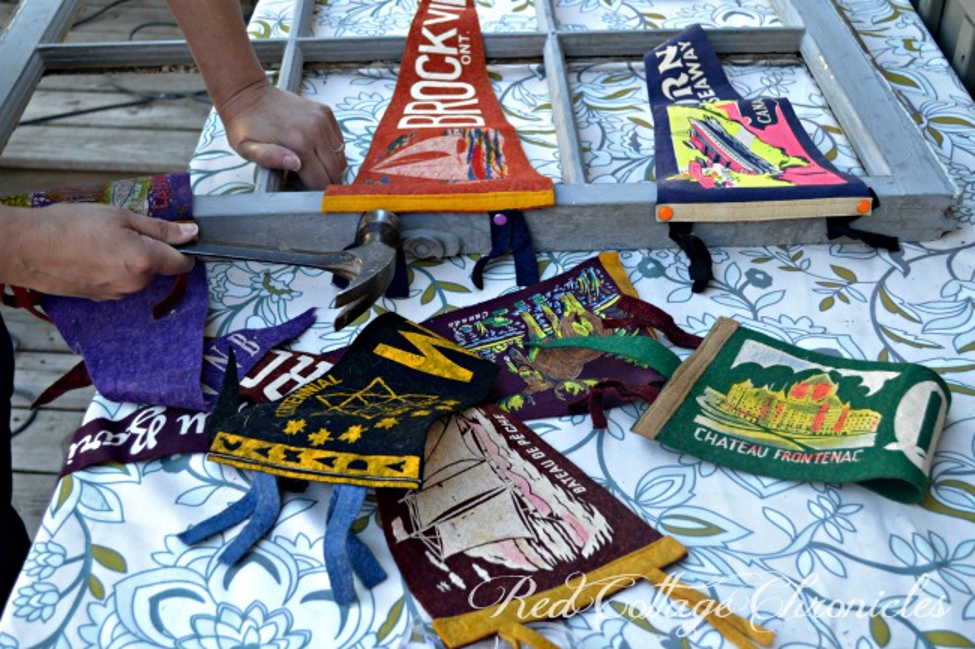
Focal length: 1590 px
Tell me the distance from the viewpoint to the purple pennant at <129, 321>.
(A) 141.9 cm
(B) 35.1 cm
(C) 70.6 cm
A
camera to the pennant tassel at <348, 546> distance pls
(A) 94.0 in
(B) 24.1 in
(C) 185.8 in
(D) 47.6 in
D
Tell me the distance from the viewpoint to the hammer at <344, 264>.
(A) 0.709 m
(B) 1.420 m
B
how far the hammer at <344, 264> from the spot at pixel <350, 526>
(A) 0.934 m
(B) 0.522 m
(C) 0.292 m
C
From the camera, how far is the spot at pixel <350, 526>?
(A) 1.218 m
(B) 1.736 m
A
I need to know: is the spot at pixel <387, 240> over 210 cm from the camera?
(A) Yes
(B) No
B
